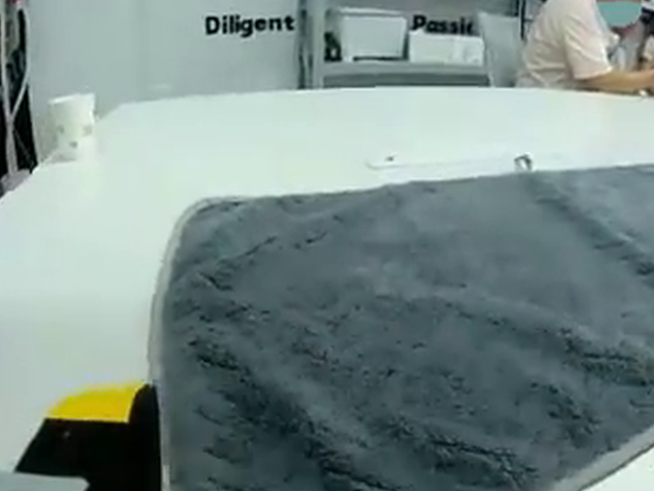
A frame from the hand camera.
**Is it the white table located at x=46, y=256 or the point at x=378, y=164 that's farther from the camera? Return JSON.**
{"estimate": "point at x=378, y=164"}

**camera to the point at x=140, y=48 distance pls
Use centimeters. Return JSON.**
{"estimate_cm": 226.8}

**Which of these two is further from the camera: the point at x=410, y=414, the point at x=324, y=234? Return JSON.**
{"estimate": "point at x=324, y=234"}

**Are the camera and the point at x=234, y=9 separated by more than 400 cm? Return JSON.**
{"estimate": false}

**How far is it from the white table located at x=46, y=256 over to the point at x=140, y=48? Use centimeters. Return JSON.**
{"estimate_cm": 238.8}

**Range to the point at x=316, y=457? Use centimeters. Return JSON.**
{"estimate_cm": 17.2}

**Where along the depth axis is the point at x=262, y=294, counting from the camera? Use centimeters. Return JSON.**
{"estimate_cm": 27.9}

